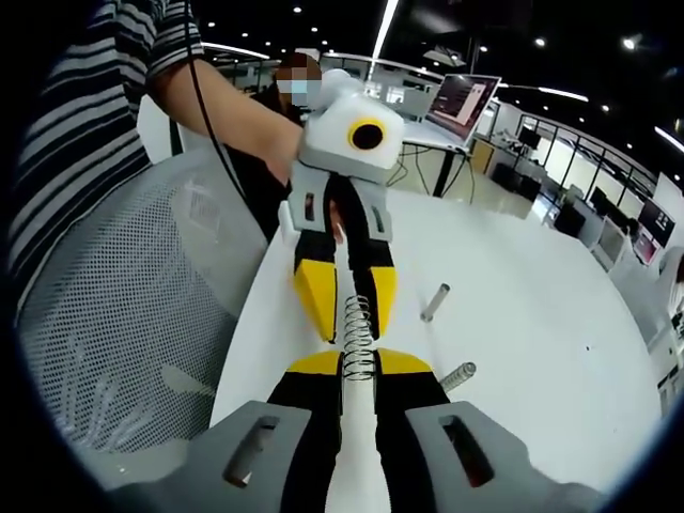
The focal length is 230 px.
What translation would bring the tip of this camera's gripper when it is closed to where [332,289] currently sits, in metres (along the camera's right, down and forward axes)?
(-0.015, -0.040, 0.007)

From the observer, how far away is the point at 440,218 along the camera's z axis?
1.593 feet

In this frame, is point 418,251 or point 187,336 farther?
point 418,251

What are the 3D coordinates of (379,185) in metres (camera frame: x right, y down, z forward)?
(0.026, -0.060, 0.197)

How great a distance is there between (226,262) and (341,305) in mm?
152

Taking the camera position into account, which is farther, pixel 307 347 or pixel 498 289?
pixel 498 289

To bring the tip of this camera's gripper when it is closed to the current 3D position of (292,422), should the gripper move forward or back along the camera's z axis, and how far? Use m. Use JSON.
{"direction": "back", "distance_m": 0.077}

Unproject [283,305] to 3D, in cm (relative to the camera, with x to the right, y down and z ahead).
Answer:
(-7.9, 6.2, 25.1)

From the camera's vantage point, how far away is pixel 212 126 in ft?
0.647

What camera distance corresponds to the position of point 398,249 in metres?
0.366

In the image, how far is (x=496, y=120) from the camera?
3.739 metres

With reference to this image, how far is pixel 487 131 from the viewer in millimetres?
3900

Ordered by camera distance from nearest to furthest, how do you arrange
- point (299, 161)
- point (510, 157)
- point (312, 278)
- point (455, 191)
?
point (312, 278)
point (299, 161)
point (455, 191)
point (510, 157)

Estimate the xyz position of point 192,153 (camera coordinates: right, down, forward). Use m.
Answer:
(-0.179, -0.112, 0.192)

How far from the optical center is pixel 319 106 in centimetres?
15.1

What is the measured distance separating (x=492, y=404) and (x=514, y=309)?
179mm

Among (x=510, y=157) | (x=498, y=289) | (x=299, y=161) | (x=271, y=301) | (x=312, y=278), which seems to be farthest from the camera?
(x=510, y=157)

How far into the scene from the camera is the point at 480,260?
38.2 cm

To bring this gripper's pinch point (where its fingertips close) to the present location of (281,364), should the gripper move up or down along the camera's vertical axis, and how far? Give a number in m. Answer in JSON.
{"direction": "down", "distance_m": 0.048}

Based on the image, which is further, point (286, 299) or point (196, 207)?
point (286, 299)

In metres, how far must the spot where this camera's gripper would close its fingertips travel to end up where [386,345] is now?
0.117

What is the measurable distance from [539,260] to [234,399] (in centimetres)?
65.6

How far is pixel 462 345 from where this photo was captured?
0.236m

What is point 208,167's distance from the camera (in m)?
0.218

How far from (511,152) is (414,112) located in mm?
2232

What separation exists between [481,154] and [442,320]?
4.844 meters

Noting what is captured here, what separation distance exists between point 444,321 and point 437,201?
0.389 m
